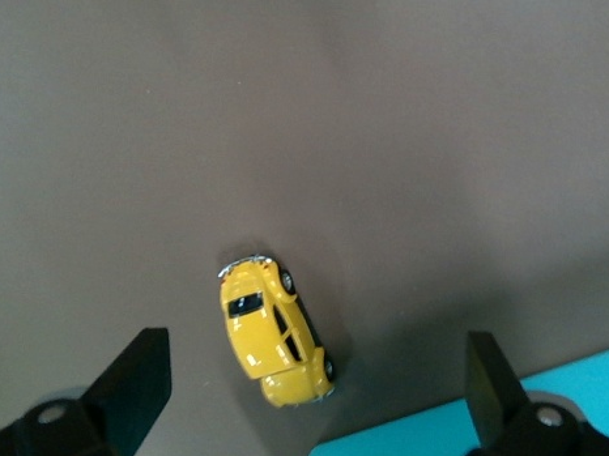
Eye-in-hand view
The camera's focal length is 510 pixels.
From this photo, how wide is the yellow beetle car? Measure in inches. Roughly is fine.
2 inches.
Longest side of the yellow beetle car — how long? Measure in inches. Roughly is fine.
4 inches.
